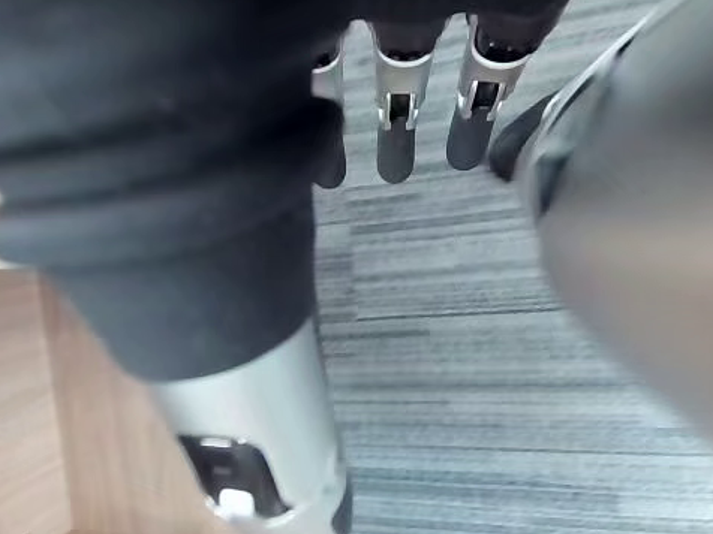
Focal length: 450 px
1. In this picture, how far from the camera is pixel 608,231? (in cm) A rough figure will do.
about 16 cm
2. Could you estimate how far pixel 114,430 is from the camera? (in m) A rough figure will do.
about 0.64 m
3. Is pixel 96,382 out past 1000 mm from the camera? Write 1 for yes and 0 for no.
0
